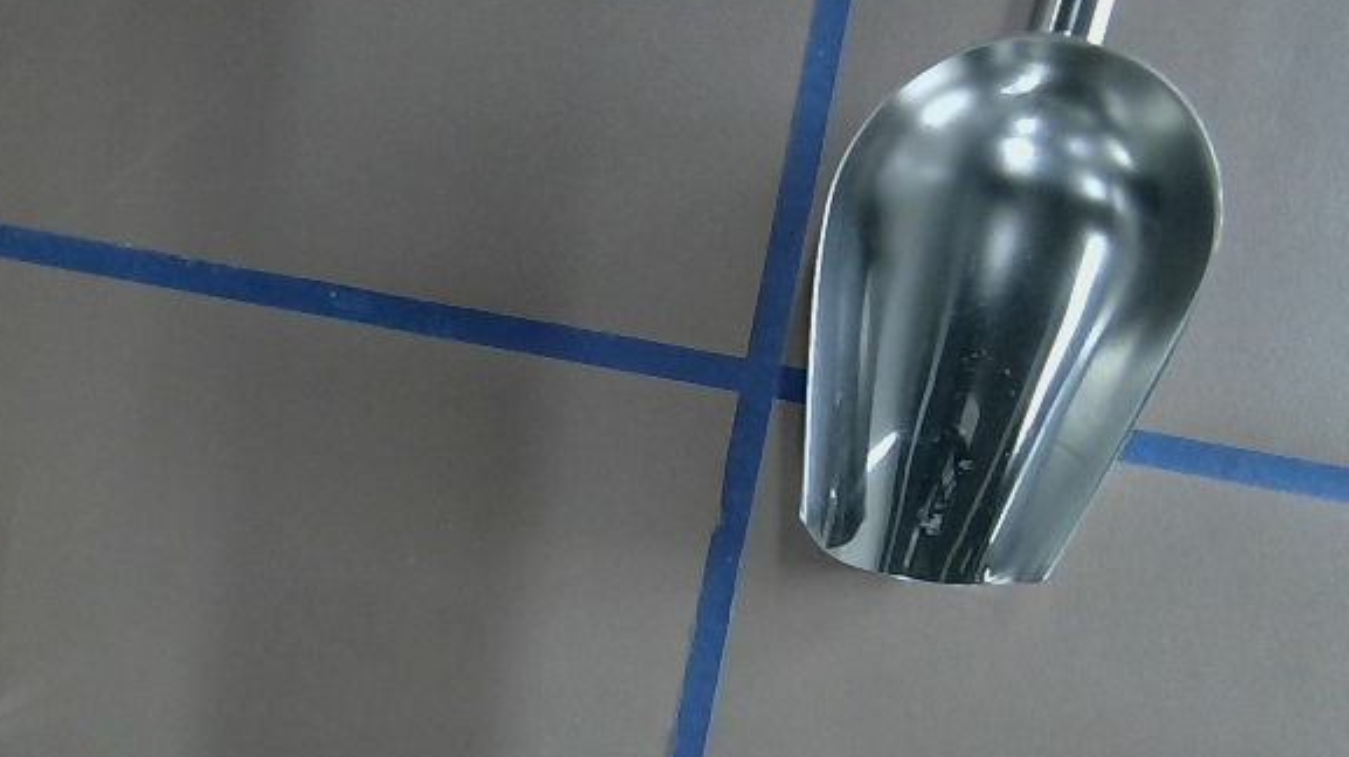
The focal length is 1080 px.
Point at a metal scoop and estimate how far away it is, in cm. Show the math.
Pixel: (1025, 213)
Edge pixels: (848, 152), (1196, 288)
Size in pixels = sqrt((1196 - 848)**2 + (288 - 152)**2) = 374 px
Real size ~ 9.4 cm
Distance = focal length * real size / size in pixels = 1080 * 9.4 / 374 = 27.1 cm
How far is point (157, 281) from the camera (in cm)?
31.7
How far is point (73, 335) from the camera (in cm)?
31.8
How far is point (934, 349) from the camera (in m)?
0.285
